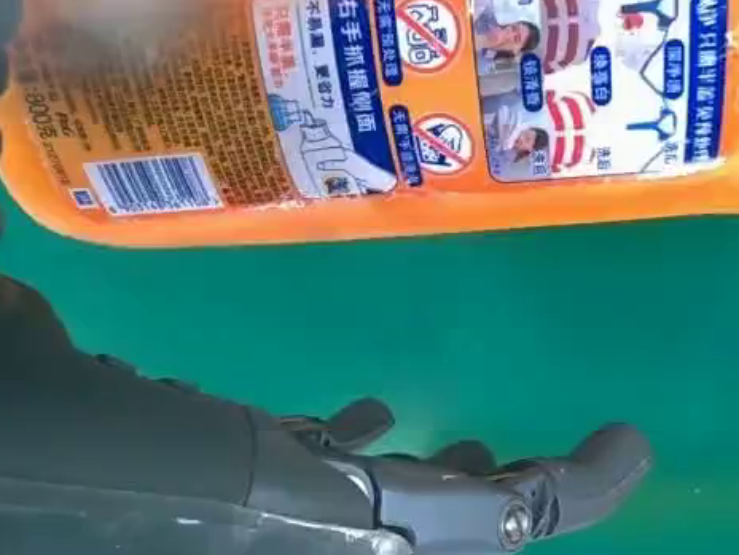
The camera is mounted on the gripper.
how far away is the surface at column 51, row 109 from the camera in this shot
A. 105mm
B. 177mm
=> B. 177mm
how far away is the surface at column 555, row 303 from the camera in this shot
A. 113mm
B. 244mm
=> B. 244mm
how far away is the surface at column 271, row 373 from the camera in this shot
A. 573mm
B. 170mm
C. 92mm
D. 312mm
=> D. 312mm
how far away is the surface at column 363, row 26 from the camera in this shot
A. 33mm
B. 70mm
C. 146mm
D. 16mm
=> C. 146mm
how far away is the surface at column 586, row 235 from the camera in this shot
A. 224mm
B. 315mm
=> A. 224mm
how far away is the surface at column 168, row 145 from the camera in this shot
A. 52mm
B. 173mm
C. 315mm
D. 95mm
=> B. 173mm
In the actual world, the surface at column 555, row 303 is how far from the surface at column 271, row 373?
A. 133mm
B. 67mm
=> A. 133mm
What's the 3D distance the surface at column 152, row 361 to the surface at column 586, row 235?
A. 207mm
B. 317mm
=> A. 207mm
